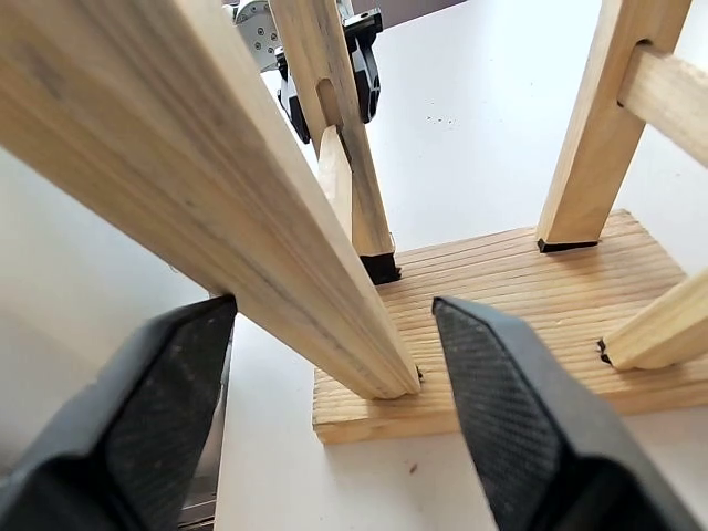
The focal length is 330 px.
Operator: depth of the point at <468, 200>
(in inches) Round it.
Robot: Close to 13 in.
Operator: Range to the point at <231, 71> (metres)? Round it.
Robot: 0.06 m from the camera.
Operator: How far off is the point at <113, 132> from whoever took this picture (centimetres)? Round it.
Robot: Around 6 cm.
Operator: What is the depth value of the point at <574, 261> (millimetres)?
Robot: I'd say 228 mm.
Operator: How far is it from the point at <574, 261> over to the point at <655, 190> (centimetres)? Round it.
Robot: Best guess: 13 cm.
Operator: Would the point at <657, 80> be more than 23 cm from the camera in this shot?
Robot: No.
